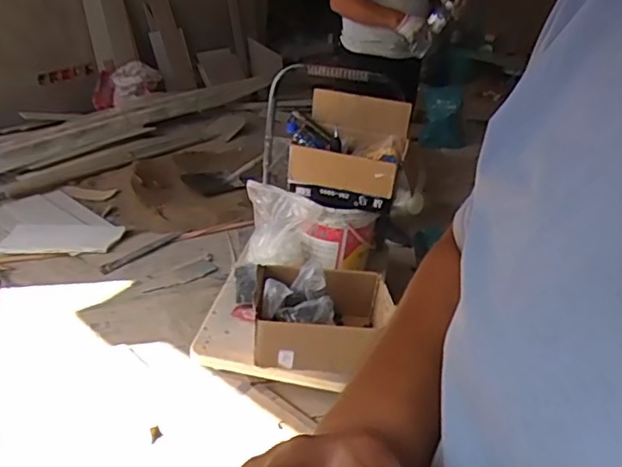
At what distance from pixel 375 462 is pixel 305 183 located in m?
1.695

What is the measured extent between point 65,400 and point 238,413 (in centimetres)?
51.1

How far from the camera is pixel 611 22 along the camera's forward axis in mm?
223

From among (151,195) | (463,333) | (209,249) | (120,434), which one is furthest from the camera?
(151,195)

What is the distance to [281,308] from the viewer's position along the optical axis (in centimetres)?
163.3

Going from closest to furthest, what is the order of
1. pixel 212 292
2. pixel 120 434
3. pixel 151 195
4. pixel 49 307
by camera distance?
pixel 120 434 < pixel 49 307 < pixel 212 292 < pixel 151 195

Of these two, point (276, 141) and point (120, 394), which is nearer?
point (120, 394)

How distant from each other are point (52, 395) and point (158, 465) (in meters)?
0.406

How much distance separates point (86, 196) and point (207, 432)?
55.78 inches

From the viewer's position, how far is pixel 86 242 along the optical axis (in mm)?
2343

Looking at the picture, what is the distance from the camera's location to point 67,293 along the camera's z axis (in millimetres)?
2058

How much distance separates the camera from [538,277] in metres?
0.201

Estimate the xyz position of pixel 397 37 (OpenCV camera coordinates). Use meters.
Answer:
(0.312, -0.707, 2.056)

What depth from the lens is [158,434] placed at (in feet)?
5.327

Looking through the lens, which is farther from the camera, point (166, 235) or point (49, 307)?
point (166, 235)

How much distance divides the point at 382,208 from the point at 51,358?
1.159 meters

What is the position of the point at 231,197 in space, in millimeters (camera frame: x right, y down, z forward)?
(-397, -178, 2835)

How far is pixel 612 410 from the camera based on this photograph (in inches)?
6.42

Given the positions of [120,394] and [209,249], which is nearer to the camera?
[120,394]

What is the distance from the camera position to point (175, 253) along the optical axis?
236.0 cm

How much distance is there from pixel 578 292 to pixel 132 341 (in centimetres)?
189.2

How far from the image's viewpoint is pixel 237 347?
5.629 feet

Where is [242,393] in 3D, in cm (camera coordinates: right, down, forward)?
(-21.1, 49.2, 175.7)
